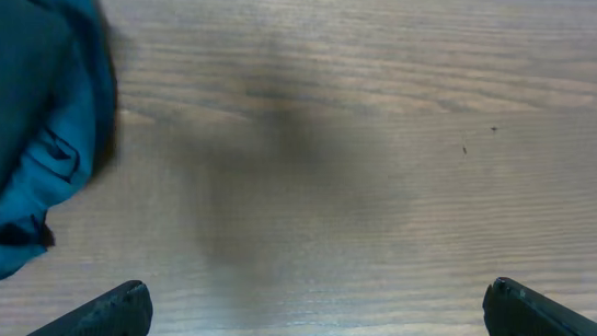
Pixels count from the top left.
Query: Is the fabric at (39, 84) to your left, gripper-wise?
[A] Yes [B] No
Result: A
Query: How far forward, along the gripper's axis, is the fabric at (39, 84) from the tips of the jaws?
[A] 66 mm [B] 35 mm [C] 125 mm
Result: C
